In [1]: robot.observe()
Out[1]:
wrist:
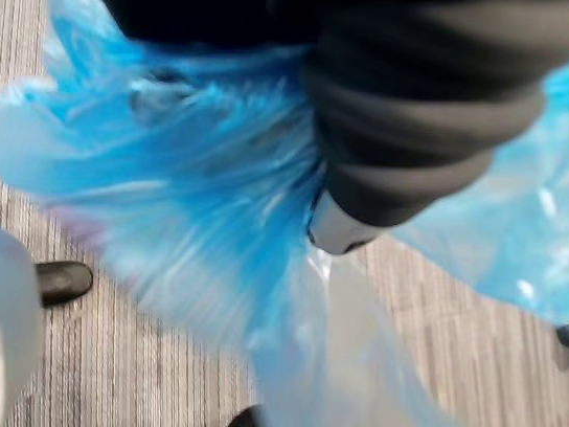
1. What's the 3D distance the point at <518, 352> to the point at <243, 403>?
My estimate is 48.2 in.
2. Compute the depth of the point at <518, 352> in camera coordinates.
It's roughly 51.0 in from the lens.
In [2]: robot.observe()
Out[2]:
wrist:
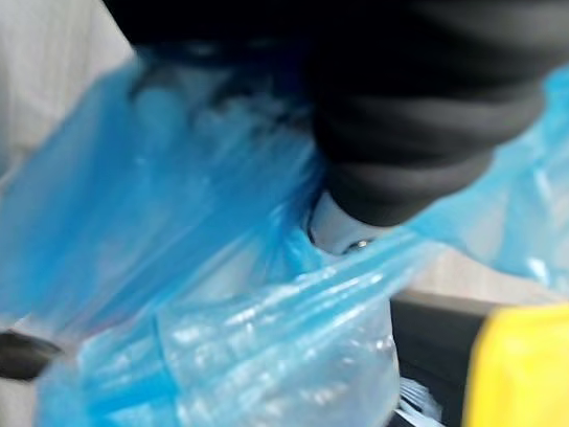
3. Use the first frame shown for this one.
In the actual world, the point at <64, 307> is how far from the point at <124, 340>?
About 4.5 in apart.
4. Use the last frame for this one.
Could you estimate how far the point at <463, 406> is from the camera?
Around 15.5 in.
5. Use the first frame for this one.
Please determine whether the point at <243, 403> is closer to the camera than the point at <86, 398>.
No.
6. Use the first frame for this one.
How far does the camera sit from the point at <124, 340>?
I'd say 21.6 in.
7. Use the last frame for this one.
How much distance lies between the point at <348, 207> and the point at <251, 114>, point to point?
That's roughly 1.4 in.
